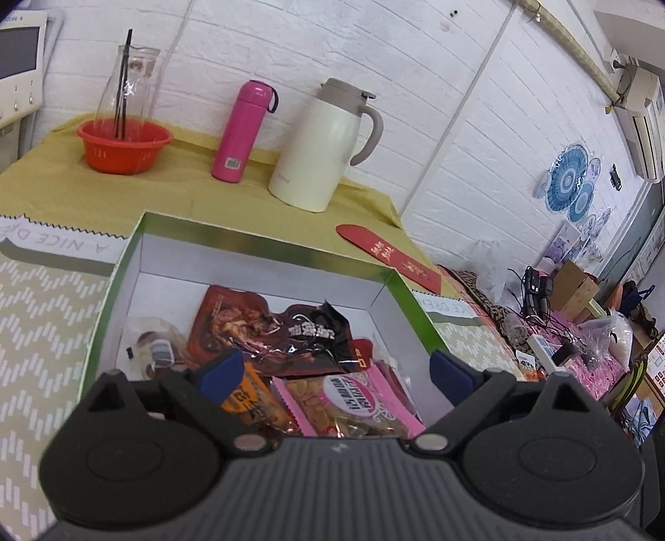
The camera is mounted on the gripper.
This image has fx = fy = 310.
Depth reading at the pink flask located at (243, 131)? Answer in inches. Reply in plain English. The range from the camera to the pink flask located at (243, 131) is 19.7 inches.
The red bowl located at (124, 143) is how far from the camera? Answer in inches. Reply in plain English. From the viewpoint of this photo, the red bowl located at (124, 143) is 13.4 inches away.
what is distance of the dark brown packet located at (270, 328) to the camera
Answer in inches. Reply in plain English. The estimated depth of the dark brown packet located at (270, 328) from the camera is 10.5 inches.
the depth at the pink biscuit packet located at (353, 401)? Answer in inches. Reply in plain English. The z-distance from the camera to the pink biscuit packet located at (353, 401) is 7.7 inches.
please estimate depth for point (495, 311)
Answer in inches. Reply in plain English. The depth at point (495, 311) is 33.5 inches.
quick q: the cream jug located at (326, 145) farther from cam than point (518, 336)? no
